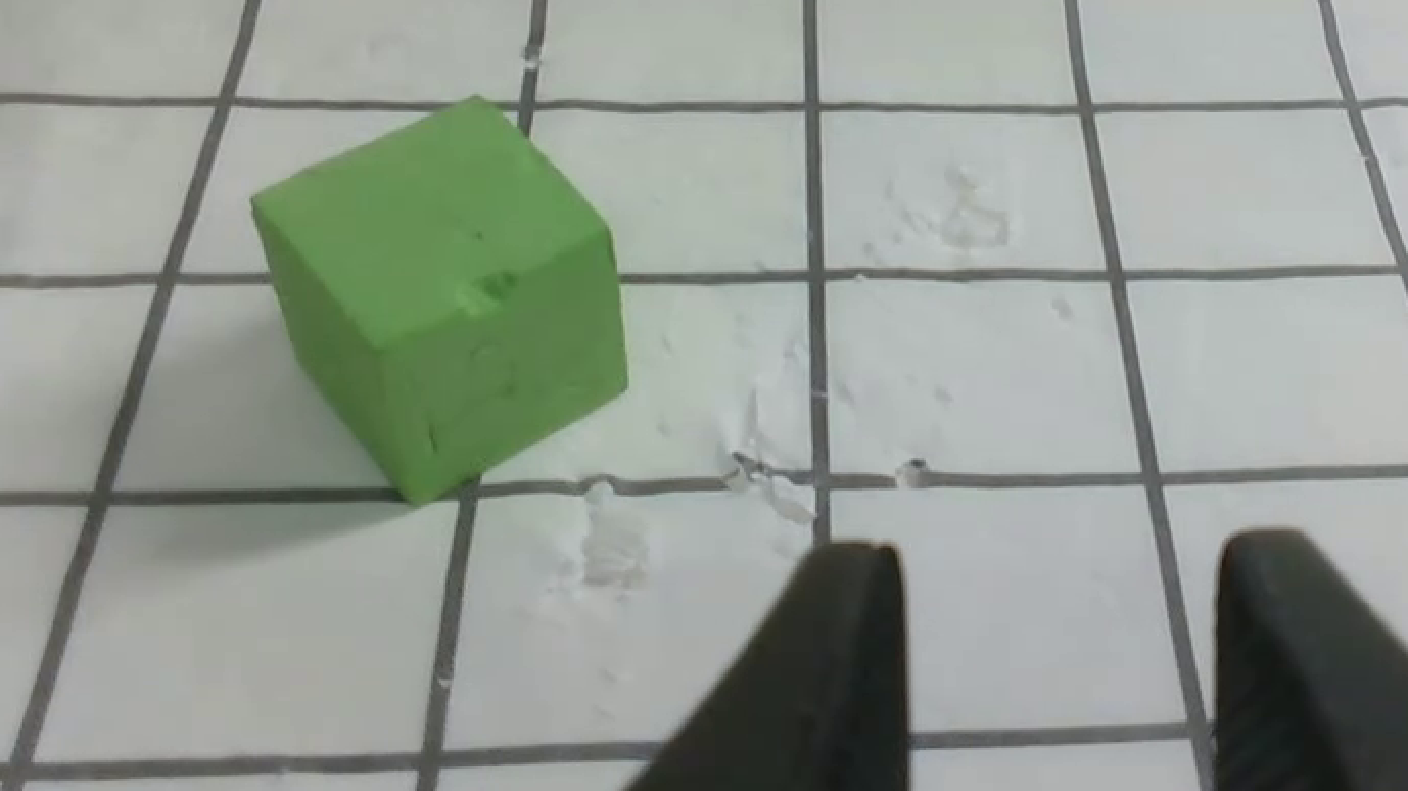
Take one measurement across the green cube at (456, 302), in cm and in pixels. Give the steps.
Actual size ~ 4.6 cm
Endpoints: (379, 139), (525, 445)
Size in pixels = sqrt((525 - 379)**2 + (445 - 139)**2) = 339 px
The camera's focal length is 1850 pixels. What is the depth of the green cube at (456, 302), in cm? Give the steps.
Depth = focal length * actual size / size in pixels = 1850 * 4.6 / 339 = 25.1 cm
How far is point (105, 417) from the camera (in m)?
0.258
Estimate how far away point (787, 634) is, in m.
0.101
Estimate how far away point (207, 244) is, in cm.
28.2
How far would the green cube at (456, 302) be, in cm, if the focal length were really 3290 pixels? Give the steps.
Depth = focal length * actual size / size in pixels = 3290 * 4.6 / 339 = 44.6 cm
